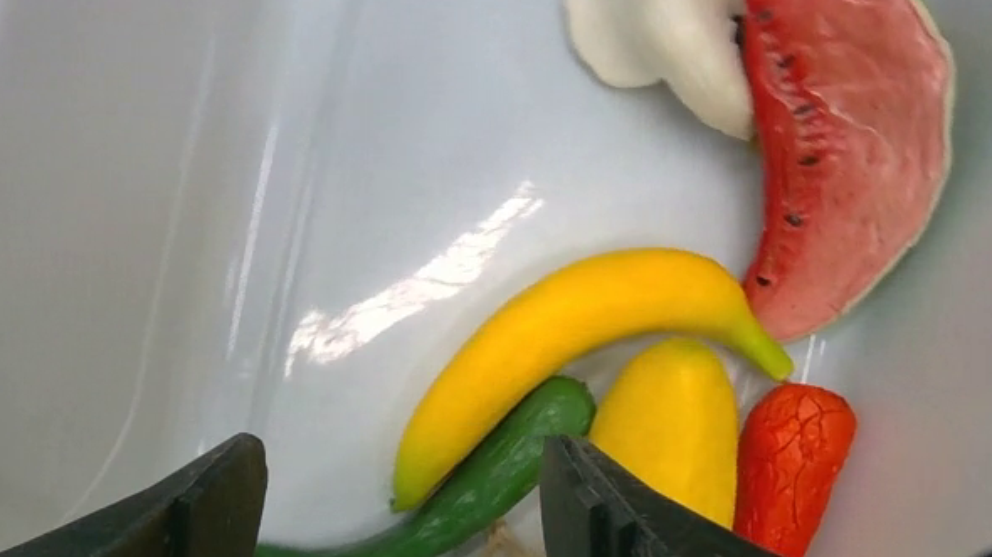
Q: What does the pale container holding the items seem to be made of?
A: Smooth plastic
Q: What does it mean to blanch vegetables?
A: Boil them briefly, then cool them quickly
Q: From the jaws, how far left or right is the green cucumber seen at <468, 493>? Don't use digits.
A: twenty millimetres to the right
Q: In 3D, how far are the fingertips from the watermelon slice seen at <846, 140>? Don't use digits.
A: two hundred two millimetres
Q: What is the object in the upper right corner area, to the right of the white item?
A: A watermelon slice
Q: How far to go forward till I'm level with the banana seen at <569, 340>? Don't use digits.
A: ninety-nine millimetres
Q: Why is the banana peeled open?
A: It isn't peeled; it looks whole
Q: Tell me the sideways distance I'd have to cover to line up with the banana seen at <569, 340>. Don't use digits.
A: fifty-eight millimetres to the right
